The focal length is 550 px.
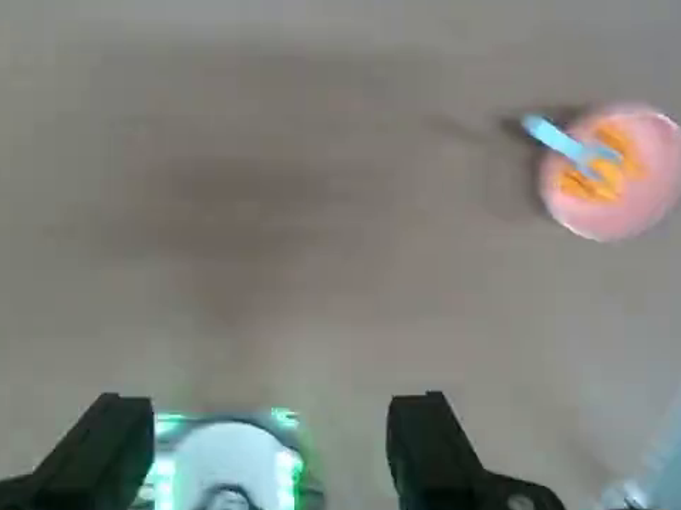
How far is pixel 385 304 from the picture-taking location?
65.0 cm

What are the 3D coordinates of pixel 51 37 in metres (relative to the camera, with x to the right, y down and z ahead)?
(-0.242, -0.183, 0.439)

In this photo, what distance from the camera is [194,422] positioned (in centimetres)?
69.5

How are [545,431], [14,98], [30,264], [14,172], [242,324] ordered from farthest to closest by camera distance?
[545,431], [242,324], [30,264], [14,172], [14,98]

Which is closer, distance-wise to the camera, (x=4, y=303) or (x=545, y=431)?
(x=4, y=303)

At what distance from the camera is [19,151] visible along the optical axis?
482 millimetres

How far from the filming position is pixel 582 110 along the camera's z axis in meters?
0.563

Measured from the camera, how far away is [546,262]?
0.658 metres

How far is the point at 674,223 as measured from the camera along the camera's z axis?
0.661m

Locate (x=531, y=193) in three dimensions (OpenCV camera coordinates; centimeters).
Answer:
(20.6, -6.7, 60.5)

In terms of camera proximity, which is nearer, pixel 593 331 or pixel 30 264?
pixel 30 264

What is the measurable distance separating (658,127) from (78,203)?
56.6 centimetres

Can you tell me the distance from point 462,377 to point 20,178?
0.566 m

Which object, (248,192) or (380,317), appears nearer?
(248,192)

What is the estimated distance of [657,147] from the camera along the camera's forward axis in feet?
1.839

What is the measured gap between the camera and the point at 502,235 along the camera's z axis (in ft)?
2.055

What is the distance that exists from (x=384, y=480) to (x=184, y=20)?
67.3 centimetres

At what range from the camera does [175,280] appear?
1.911 feet

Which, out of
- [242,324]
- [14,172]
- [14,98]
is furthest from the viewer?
[242,324]

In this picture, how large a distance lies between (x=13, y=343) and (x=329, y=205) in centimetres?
37.9

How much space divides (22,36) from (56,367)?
364mm

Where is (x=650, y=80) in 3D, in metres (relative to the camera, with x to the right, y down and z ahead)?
(0.312, -0.177, 0.560)

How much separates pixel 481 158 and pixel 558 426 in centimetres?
45.8
